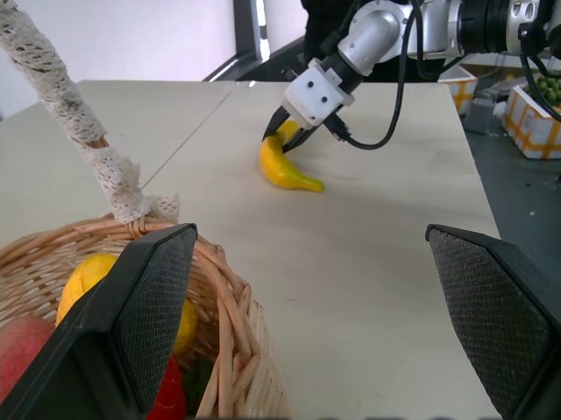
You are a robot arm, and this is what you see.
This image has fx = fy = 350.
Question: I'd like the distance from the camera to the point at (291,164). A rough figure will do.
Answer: Estimated at 39 cm.

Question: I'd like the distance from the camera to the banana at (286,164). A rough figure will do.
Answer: Estimated at 39 cm.

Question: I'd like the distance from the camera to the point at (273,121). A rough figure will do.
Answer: Estimated at 42 cm.

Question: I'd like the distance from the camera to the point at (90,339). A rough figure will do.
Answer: Estimated at 6 cm.

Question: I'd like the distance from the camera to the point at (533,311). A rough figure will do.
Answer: Estimated at 6 cm.

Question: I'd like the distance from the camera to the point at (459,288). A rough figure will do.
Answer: Estimated at 9 cm.

